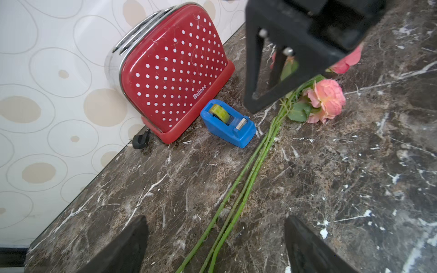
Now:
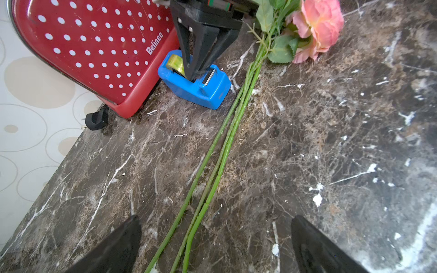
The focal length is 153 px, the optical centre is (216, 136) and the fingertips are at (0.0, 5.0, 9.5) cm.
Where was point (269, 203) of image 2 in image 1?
[284, 231]
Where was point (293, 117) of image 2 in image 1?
[305, 164]
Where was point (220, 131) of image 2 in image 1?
[246, 166]
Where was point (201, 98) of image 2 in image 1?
[232, 138]
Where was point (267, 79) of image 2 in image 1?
[285, 131]
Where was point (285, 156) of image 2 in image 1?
[298, 194]
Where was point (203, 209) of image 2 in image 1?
[228, 228]
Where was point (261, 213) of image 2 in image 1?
[277, 238]
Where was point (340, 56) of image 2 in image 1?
[343, 123]
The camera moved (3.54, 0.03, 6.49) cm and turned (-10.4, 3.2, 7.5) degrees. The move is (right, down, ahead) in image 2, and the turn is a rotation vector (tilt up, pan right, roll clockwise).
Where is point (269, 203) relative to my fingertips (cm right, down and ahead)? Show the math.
Match in image 1: (284, 231)
Lens distortion: small, but non-square pixels can throw off triangulation
Estimated depth ≈ 17.1 cm
Right of the camera ≈ 5.9 cm
Down from the camera ≈ 7.0 cm
From the fingertips = (right, down, depth) − fingertips = (5.9, 7.0, 17.1) − (0.0, 5.0, 9.5) = (5.9, 2.0, 7.6) cm
Between the fingers? no
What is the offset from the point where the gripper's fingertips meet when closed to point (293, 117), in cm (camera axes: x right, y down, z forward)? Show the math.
Match in image 1: (305, 164)
Lens distortion: small
With the camera's turn undone = (305, 164) rotated by (10.4, -3.2, -7.5) degrees = (294, 125)
Parallax in y = 125 − 117 = 8 px, too small to triangulate
Estimated depth ≈ 19.1 cm
Right of the camera ≈ 9.5 cm
Down from the camera ≈ -2.2 cm
From the fingertips = (right, down, depth) − fingertips = (9.5, -2.2, 19.1) − (0.0, 5.0, 9.5) = (9.5, -7.2, 9.6) cm
Between the fingers? no
